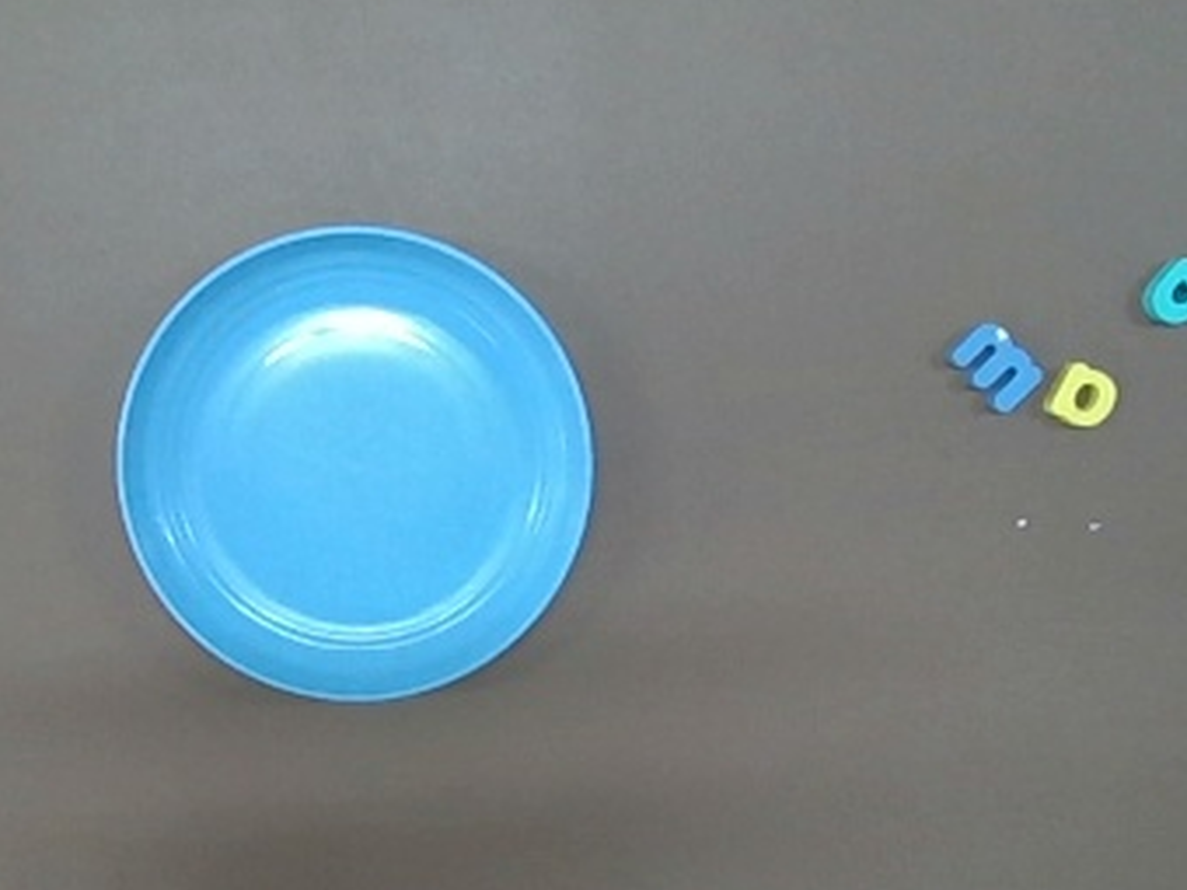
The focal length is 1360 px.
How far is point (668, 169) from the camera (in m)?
0.57
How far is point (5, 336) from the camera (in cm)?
57.9
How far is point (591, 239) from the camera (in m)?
0.57
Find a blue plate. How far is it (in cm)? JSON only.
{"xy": [357, 445], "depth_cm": 58.1}
